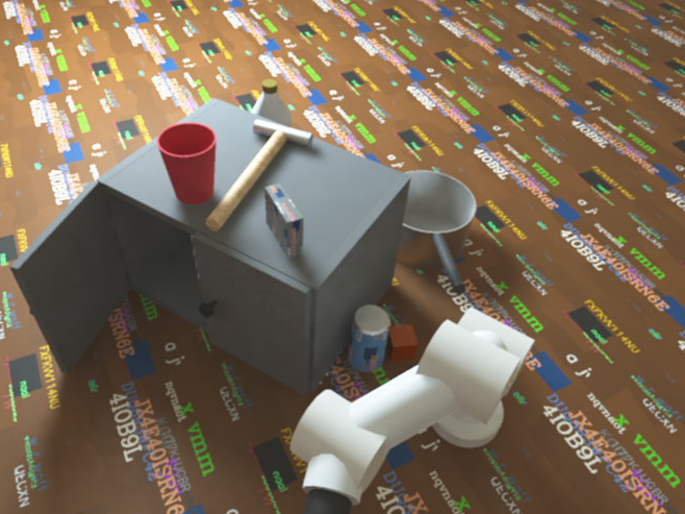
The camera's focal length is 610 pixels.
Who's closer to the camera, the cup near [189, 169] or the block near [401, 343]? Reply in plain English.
Weighing the cup near [189, 169] against the block near [401, 343] for camera distance, the nearer is the cup.
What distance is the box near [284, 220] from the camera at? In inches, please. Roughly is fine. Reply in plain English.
Looking through the camera, the box near [284, 220] is about 34 inches away.
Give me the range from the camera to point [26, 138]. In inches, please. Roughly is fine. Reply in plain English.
Point [26, 138] lies at roughly 61 inches from the camera.
